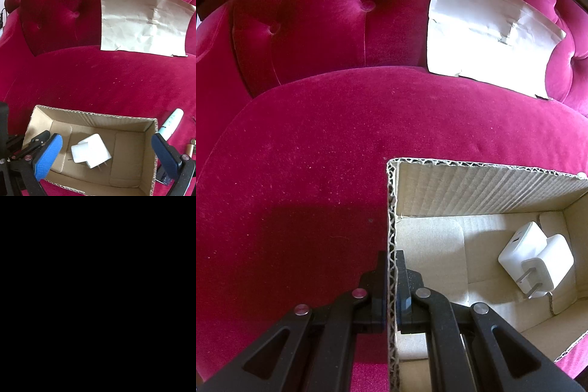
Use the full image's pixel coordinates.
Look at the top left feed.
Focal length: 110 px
Looking at this photo, what's the depth of pixel 122,124? Use centimeters. Roughly is fine. -> about 17 centimetres
More than 50 centimetres between the camera and the sofa @ 127,86? Reply YES or NO. -> NO
Need the farther of pixel 164,45 and pixel 129,10 from the camera. -> pixel 164,45
From the camera, how far is pixel 193,141? Use centimeters. Roughly is fine. -> about 15 centimetres
Are the camera and pixel 166,42 separated by more than 50 centimetres? Reply YES or NO. -> NO
